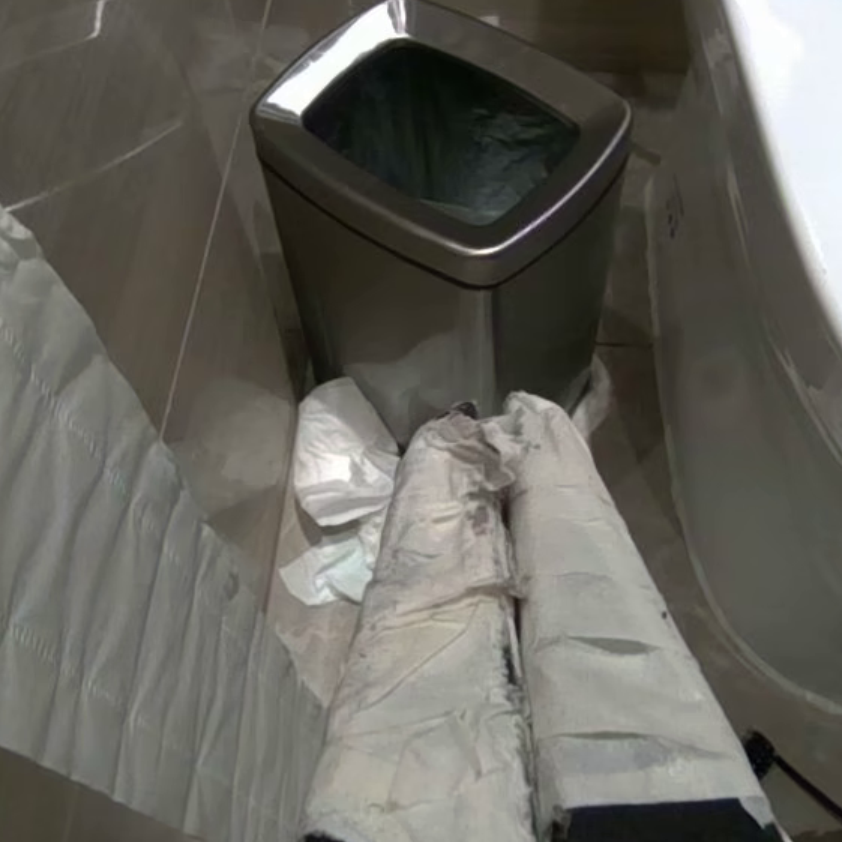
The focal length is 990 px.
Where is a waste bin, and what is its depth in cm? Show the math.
Location: (439, 137)
Opposite edges: (282, 244), (622, 171)
Apparent size = √((622 − 282)² + (244 − 171)²) = 348 px
Actual size ≈ 25.2 cm
Depth = focal length × actual size / apparent size = 990 × 25.2 / 348 = 71.7 cm
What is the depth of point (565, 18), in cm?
107.8
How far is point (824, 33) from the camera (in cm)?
49.3
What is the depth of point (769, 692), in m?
0.801
